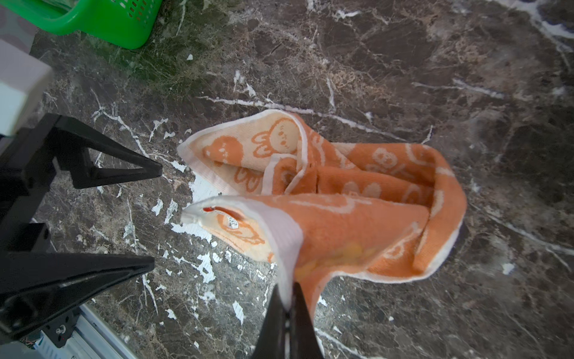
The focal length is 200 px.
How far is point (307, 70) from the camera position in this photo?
0.25 metres

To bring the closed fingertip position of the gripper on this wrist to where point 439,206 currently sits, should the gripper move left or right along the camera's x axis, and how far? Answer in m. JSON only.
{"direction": "right", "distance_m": 0.126}

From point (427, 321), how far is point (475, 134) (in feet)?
0.61

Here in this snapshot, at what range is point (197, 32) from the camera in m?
0.29

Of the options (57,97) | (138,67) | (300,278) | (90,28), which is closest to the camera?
(300,278)

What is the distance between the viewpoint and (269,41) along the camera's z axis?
263 millimetres

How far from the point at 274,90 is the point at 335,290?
24.0 cm

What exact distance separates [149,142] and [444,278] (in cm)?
41.5

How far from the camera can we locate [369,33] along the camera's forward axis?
0.757 feet

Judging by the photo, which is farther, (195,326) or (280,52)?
(195,326)

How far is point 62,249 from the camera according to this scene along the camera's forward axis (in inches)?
13.97

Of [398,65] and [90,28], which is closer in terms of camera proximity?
[398,65]

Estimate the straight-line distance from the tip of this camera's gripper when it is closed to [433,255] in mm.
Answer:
135

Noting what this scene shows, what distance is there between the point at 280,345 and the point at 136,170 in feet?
0.71

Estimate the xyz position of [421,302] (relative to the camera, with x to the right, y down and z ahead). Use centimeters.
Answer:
(14.3, 12.1, 21.0)

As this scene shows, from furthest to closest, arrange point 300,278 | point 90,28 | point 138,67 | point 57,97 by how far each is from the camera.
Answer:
1. point 57,97
2. point 138,67
3. point 90,28
4. point 300,278

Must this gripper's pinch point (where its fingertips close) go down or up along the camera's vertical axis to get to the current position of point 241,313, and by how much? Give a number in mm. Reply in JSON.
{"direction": "down", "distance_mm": 114}

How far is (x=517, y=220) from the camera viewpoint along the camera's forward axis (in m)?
0.19

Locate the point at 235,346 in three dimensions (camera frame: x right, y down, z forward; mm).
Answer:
(-66, 205, 264)

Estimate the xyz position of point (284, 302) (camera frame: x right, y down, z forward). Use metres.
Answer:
(0.000, 0.045, 0.079)

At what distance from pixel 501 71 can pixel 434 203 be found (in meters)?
0.15

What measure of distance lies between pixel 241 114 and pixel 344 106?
0.13 metres

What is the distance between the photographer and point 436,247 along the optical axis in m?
0.16

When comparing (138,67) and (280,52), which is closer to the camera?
(280,52)

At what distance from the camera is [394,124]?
221 mm

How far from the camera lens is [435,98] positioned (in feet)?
0.69

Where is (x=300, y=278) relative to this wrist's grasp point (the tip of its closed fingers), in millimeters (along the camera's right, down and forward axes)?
(9, -2, 11)
